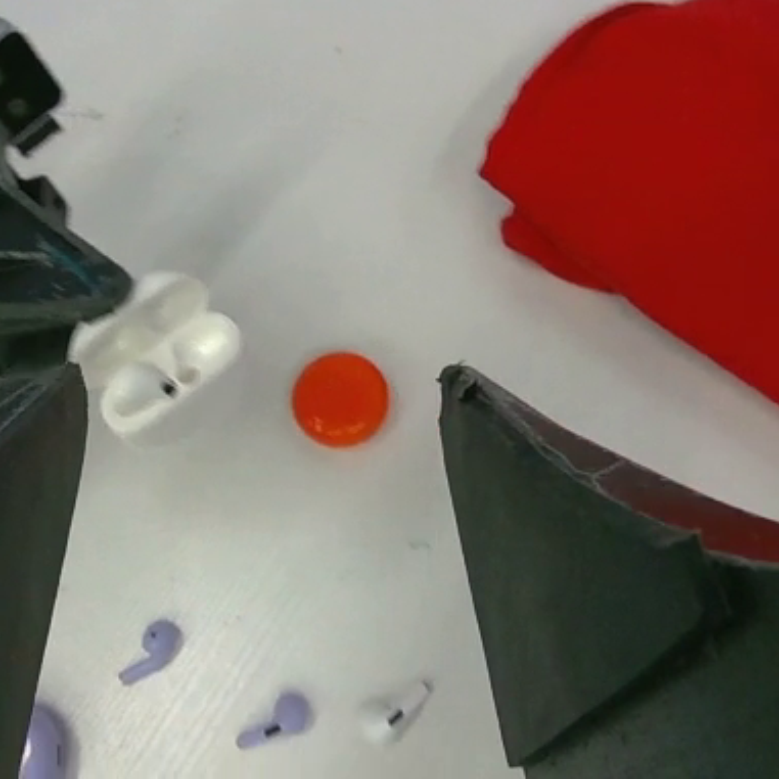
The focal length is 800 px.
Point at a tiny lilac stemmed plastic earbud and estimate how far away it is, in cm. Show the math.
Location: (160, 640)
Opposite edges: (138, 680), (173, 623)
Size in pixels = sqrt((173 - 138)^2 + (680 - 623)^2) = 67 px
Physical size: about 3.0 cm
Distance = focal length * physical size / size in pixels = 800 * 3.0 / 67 = 35.8 cm
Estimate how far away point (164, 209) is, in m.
0.495
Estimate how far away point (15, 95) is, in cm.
33.5
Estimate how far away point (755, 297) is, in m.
0.345
